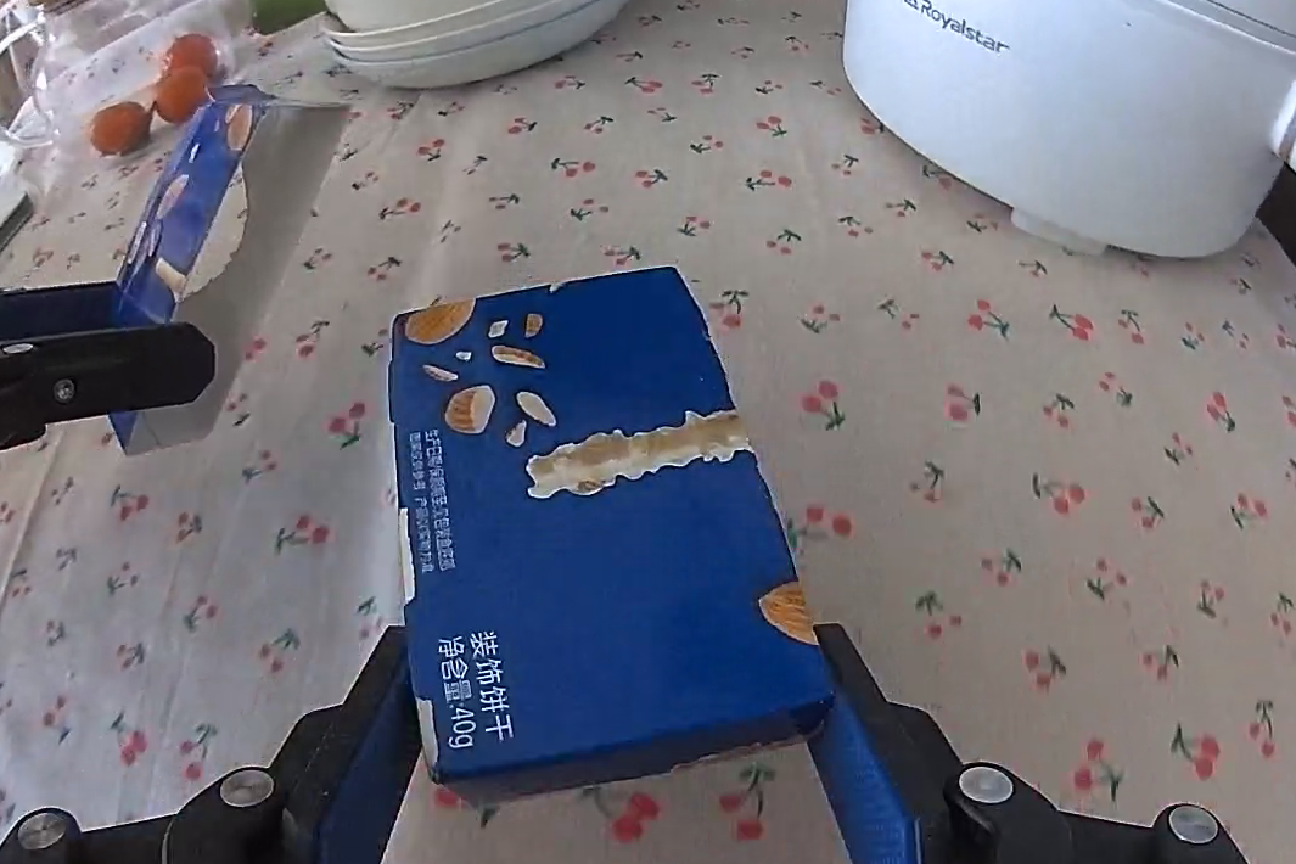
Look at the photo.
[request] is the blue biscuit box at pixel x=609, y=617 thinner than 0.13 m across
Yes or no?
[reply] yes
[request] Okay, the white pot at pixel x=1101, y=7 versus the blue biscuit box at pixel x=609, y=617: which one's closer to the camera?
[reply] The nearer one is the blue biscuit box.
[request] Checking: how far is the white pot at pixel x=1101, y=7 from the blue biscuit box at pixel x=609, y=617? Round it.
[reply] Best guess: 23 cm.
